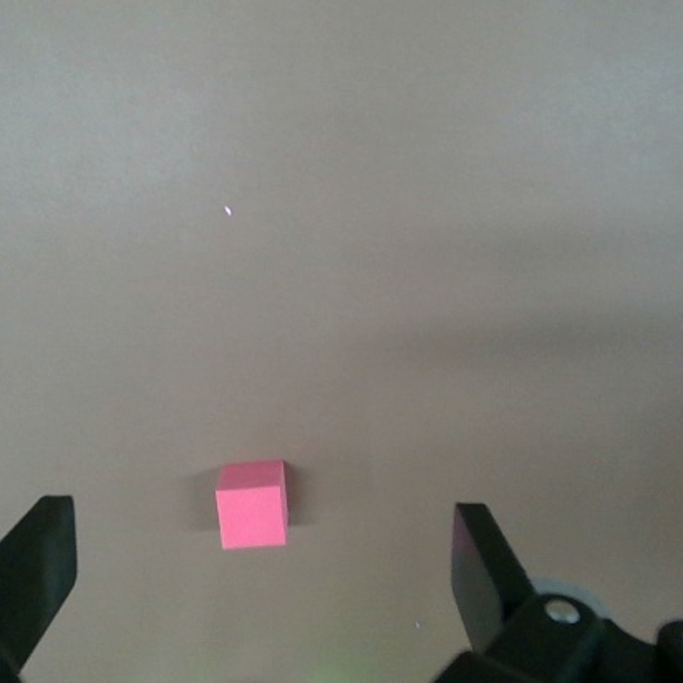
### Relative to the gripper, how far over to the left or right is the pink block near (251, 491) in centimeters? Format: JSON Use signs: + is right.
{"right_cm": -4.0}

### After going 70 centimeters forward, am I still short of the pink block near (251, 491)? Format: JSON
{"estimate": false}

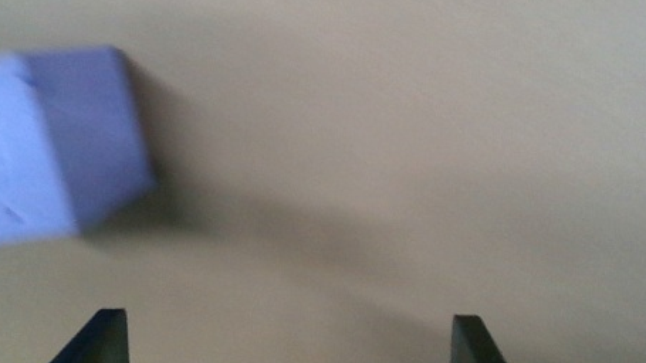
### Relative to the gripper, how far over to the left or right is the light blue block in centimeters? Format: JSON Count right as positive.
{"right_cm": -8.8}

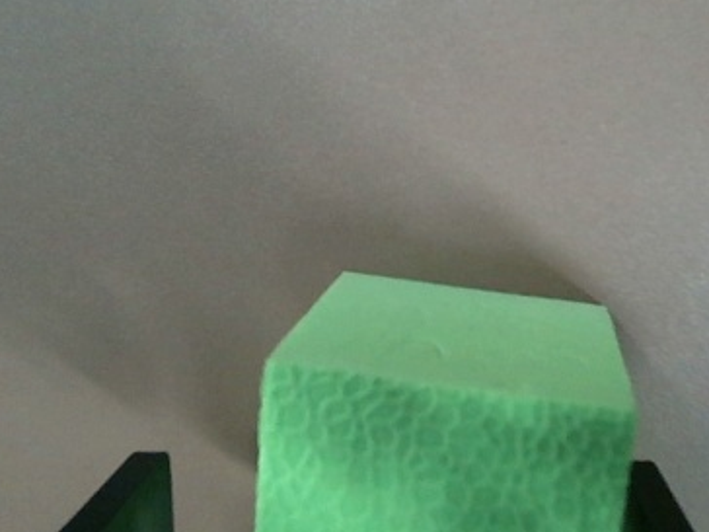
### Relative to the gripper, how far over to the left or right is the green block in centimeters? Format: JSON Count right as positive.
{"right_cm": 1.1}

